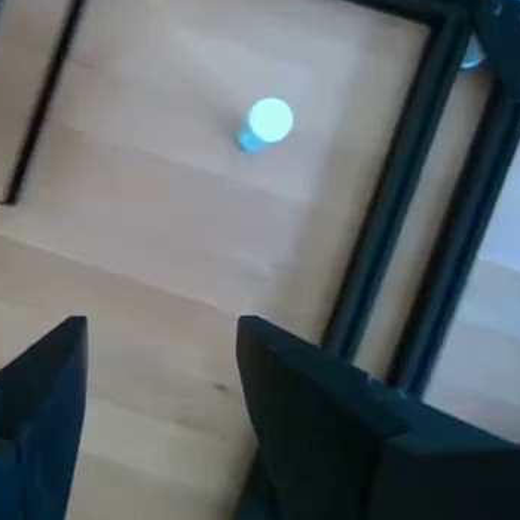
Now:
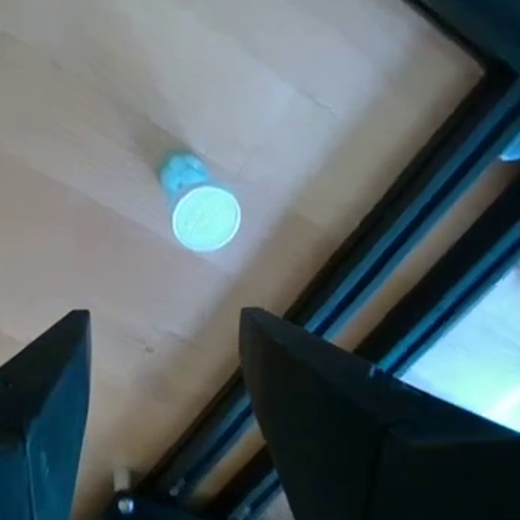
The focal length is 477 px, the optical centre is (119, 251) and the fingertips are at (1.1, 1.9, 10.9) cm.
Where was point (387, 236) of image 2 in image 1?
[408, 146]
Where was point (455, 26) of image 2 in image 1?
[394, 6]
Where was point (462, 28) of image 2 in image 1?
[399, 5]
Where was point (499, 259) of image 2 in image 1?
[503, 142]
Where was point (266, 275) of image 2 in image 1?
[336, 197]
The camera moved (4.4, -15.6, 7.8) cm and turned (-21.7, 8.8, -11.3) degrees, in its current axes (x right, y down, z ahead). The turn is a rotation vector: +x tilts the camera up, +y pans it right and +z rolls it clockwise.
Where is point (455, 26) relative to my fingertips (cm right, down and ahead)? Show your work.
In image 1: (394, 6)
Lens distortion: small
Without the rotation = (394, 6) rotated by (21.7, -8.8, 11.3) degrees = (435, -176)
Disparity in y = -176 - 26 = -202 px
Pixels from centre = -176 - 251 = -427 px
Depth = (focal length * move down - pixels from centre * move ahead) / disparity = (477 * (-15.6) - (-427) * 7.8) / (-202) = (-7441.2 - (-3330.6)) / (-202) = -4110.6 / (-202) = 20.3 cm
Right of the camera ≈ 14.6 cm
Down from the camera ≈ -9.7 cm
From the fingertips = (right, down, depth) - fingertips = (14.6, -9.7, 20.3) - (1.1, 1.9, 10.9) = (13.5, -11.6, 9.4) cm
Would closing now pinch that exact spot? no
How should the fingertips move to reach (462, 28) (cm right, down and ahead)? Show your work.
In image 1: (399, 5)
Lens distortion: small
Without the rotation = (399, 5) rotated by (21.7, -8.8, 11.3) degrees = (441, -175)
Disparity in y = -175 - 28 = -203 px
Pixels from centre = -175 - 251 = -426 px
Depth = (focal length * move down - pixels from centre * move ahead) / disparity = (477 * (-15.6) - (-426) * 7.8) / (-203) = (-7441.2 - (-3322.8)) / (-203) = -4118.4 / (-203) = 20.3 cm
Right of the camera ≈ 14.9 cm
Down from the camera ≈ -9.6 cm
From the fingertips = (right, down, depth) - fingertips = (14.9, -9.6, 20.3) - (1.1, 1.9, 10.9) = (13.8, -11.5, 9.4) cm
Would closing now pinch that exact spot? no
